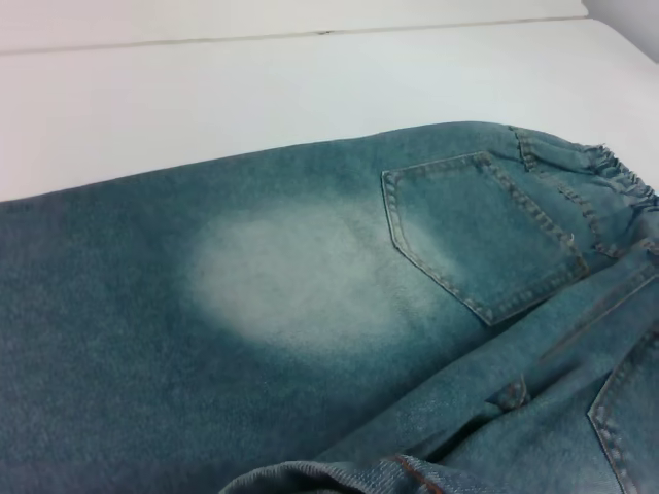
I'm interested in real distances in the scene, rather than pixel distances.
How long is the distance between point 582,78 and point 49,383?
59.3cm

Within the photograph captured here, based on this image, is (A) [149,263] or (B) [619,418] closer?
(A) [149,263]

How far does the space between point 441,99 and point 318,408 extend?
31.6 cm

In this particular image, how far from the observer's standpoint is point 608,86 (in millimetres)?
659

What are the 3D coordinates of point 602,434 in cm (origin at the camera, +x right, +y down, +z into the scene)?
(14.1, 9.3, 32.1)

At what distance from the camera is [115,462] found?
0.747ft

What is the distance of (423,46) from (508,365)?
353mm

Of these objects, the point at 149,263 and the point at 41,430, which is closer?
the point at 41,430

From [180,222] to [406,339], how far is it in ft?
0.419

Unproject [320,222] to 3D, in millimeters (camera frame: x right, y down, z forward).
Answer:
(-1, -16, 350)

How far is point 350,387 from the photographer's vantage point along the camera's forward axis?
28.9 centimetres

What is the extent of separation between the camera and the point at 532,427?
11.74 inches

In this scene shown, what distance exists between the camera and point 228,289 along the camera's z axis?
0.975 ft

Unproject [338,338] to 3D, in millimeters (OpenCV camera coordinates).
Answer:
(7, 42, 304)

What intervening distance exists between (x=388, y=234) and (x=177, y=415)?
16.9 cm

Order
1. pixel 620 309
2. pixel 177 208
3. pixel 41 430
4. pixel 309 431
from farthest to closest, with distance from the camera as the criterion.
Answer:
1. pixel 620 309
2. pixel 177 208
3. pixel 309 431
4. pixel 41 430

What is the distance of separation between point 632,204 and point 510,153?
0.101 meters

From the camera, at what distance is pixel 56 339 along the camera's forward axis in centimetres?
25.0

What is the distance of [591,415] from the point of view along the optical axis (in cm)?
32.5

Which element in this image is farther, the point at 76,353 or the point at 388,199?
the point at 388,199

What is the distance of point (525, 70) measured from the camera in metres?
0.608

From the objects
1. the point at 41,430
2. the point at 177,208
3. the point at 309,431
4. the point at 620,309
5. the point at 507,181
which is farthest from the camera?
the point at 507,181

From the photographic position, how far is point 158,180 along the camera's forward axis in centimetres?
31.8
